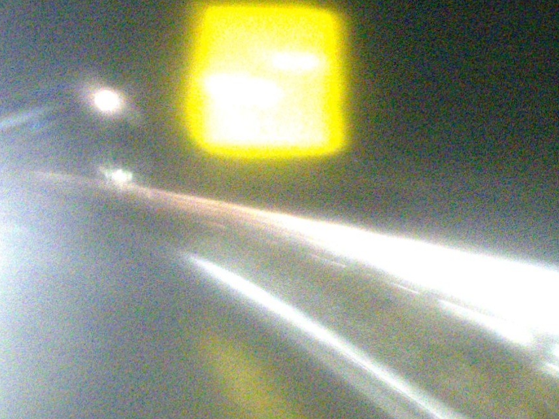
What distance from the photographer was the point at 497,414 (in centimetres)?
1229

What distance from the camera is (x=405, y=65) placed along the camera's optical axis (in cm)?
4494

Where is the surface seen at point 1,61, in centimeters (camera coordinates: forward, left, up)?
(6000, 748, 395)

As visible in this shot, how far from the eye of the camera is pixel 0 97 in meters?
60.0

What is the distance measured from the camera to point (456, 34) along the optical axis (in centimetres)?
4478

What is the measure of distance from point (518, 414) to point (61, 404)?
3332cm

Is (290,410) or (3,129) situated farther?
(3,129)

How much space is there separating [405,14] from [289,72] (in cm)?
258

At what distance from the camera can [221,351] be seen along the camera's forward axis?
4496 centimetres

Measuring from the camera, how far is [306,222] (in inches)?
1773

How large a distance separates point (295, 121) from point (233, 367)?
16.6 ft

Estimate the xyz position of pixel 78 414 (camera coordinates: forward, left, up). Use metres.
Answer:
(44.57, 4.00, -4.07)

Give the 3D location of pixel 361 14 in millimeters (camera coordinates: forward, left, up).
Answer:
(44904, -1651, 3878)

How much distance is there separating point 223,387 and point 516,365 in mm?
30667

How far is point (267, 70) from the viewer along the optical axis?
44974mm

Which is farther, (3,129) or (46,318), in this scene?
(3,129)

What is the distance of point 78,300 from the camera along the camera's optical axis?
147ft

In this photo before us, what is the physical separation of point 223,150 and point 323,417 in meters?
5.67

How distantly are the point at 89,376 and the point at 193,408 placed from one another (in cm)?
216

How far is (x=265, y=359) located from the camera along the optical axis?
4494 centimetres

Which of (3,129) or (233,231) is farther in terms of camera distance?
(3,129)
